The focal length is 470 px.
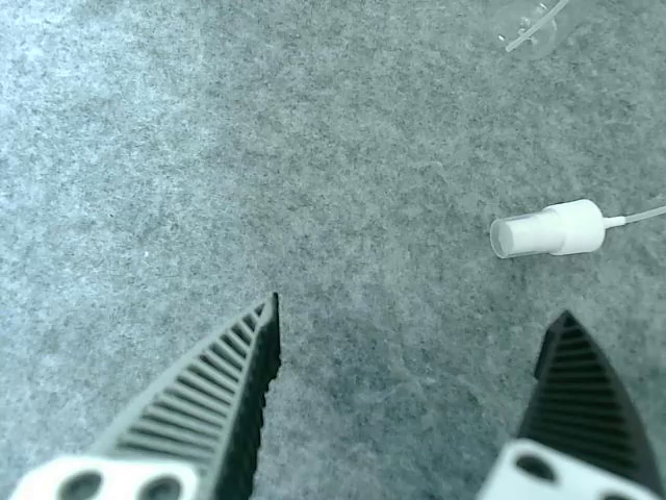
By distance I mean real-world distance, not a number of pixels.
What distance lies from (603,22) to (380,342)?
22.9 cm

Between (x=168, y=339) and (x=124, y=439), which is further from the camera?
(x=168, y=339)

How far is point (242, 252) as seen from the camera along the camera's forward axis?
20.2 centimetres

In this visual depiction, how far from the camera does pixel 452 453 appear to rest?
199 mm

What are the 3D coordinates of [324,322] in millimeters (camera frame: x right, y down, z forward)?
(0, 32, 201)

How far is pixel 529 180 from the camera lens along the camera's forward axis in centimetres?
23.6

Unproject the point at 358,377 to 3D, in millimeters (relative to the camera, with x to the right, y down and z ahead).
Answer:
(15, 55, 199)

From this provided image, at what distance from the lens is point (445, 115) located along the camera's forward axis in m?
0.236

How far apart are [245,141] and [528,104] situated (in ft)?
0.485

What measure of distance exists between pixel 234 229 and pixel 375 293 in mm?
67

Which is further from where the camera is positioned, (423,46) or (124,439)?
(423,46)

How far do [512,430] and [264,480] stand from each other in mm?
107

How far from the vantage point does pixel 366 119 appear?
0.749ft

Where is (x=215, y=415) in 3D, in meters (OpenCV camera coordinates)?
(-0.020, 0.032, 0.090)

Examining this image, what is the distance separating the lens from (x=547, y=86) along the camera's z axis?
25.2 centimetres

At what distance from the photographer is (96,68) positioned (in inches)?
8.41

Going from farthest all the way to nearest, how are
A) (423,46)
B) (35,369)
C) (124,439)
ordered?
(423,46) > (35,369) > (124,439)

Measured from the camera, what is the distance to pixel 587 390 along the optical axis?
0.315ft

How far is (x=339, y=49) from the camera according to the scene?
0.771ft

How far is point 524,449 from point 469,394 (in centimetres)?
13.5

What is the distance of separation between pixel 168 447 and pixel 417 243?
0.157 metres

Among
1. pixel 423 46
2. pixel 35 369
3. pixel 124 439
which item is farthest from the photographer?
pixel 423 46

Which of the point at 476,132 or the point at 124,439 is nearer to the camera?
the point at 124,439
